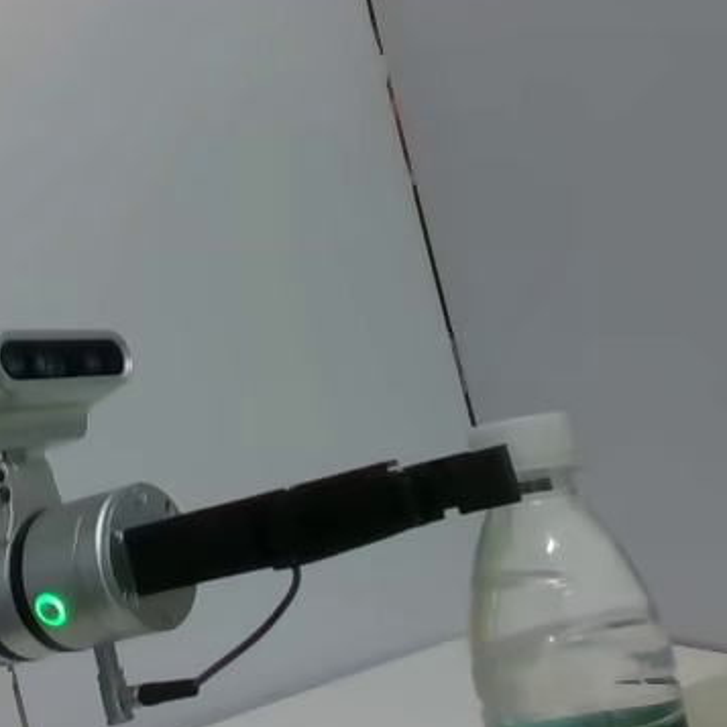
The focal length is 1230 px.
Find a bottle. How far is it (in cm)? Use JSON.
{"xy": [571, 654], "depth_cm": 40.7}
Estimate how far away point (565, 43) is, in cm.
79.2
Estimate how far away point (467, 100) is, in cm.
90.1
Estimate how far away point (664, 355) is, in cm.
77.3
